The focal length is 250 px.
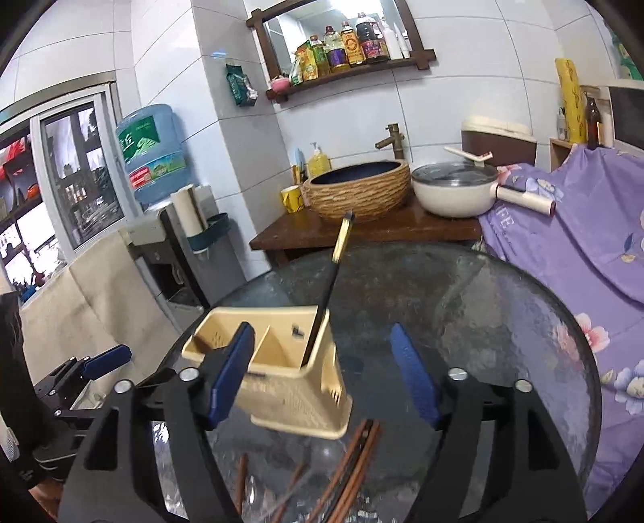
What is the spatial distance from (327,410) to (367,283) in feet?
1.066

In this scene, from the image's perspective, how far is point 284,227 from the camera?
3.112 ft

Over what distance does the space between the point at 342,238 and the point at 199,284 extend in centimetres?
84.3

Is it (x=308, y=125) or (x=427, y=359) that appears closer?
(x=427, y=359)

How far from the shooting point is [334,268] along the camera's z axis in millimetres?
202

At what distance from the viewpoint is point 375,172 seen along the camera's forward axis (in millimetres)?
948

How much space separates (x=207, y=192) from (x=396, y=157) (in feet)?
2.560

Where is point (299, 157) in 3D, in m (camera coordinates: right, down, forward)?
(-0.111, -0.489, 1.114)

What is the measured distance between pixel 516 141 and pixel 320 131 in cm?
83.2

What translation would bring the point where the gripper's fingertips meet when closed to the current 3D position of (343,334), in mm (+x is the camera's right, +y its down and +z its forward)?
(34, 86, 267)

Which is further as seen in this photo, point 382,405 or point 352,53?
point 352,53

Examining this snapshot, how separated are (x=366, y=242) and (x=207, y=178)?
697 mm

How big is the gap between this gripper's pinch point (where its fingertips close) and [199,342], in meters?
0.171

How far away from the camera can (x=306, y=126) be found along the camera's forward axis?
1046mm

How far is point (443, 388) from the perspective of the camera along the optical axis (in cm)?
7.0

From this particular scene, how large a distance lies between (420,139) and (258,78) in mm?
797

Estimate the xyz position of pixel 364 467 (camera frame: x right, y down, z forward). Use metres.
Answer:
(0.045, 0.223, 0.193)

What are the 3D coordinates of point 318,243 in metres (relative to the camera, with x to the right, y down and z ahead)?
(-0.011, -0.051, 0.786)

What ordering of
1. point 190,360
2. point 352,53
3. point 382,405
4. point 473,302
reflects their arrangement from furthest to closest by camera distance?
1. point 352,53
2. point 473,302
3. point 382,405
4. point 190,360

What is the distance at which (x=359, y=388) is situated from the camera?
0.295 m

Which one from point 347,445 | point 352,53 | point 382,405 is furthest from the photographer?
point 352,53

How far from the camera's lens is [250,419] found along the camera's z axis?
0.927 ft

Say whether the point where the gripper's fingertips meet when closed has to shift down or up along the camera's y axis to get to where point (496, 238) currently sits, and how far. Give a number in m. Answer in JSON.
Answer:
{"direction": "up", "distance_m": 0.094}

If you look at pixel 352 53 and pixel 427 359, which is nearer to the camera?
pixel 427 359

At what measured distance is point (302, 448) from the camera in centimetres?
23.4

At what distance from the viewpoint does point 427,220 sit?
2.244 ft

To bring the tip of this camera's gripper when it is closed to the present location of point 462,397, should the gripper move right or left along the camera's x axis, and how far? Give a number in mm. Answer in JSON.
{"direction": "right", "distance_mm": 45}
